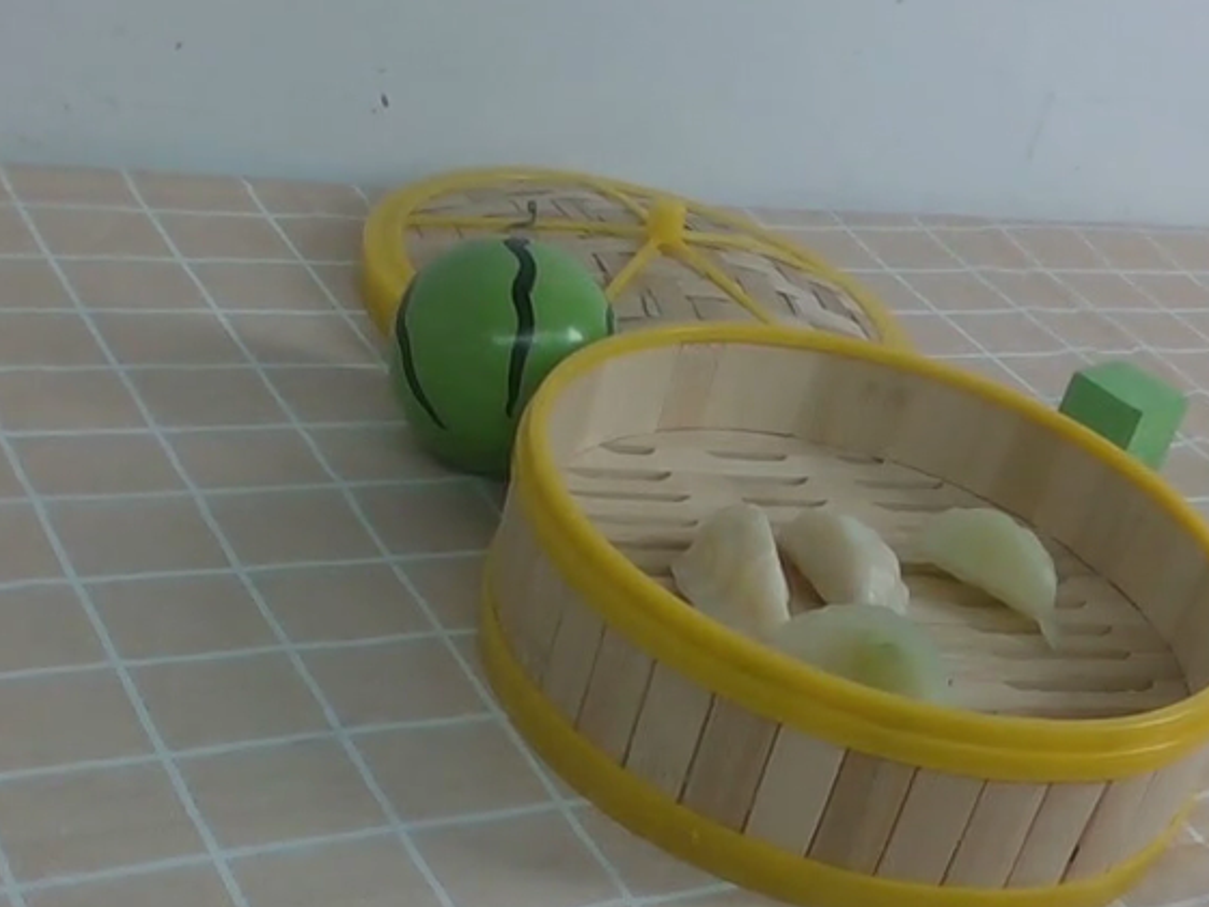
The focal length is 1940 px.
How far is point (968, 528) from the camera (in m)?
0.634
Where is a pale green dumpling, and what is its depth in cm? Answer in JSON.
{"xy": [852, 638], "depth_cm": 53.7}
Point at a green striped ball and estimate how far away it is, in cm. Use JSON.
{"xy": [507, 304], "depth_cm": 62.1}
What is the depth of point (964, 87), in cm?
95.1
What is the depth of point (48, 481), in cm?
60.4
